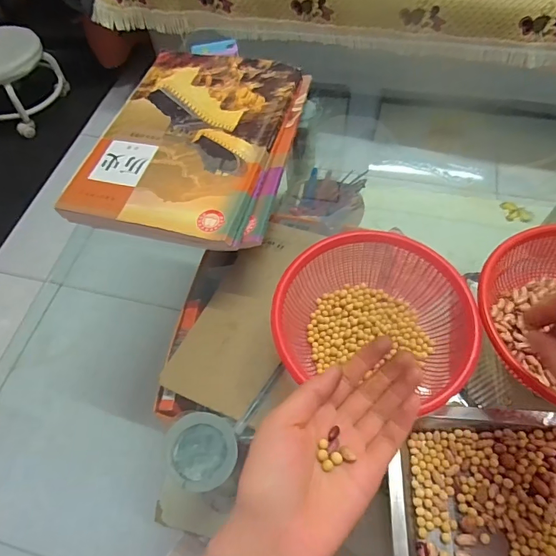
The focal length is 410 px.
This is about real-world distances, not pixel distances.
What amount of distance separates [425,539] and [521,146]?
1.769 metres

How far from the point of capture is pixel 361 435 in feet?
0.916

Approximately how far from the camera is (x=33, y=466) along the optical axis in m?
0.774

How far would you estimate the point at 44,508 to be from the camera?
29.36 inches

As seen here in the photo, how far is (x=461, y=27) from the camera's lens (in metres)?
0.836

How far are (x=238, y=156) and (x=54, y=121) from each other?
3.988 ft

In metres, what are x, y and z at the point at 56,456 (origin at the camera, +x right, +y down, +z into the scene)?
(-0.423, 0.342, 0.784)

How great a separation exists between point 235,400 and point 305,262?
15.9 cm

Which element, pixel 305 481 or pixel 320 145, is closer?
pixel 305 481

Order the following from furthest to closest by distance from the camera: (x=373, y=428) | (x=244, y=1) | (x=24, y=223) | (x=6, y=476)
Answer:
(x=24, y=223) → (x=244, y=1) → (x=6, y=476) → (x=373, y=428)

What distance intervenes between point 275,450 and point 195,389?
20.6 centimetres

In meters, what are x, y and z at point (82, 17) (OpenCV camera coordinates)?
(-0.537, -0.713, 1.126)

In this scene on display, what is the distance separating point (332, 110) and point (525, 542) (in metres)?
1.761

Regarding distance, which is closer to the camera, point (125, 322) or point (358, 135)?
point (125, 322)

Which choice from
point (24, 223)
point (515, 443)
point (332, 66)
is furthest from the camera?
point (332, 66)

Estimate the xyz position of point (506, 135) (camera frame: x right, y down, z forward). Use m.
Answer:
(0.935, -0.585, 1.682)

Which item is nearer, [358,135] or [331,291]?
[331,291]

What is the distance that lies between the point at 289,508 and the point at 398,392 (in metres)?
0.103

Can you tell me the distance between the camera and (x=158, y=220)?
1.412 ft

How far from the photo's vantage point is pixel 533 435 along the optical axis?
0.331 m

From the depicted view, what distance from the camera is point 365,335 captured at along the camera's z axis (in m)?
0.387

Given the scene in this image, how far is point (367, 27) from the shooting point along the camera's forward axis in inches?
34.77

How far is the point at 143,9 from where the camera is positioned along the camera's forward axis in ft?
3.298
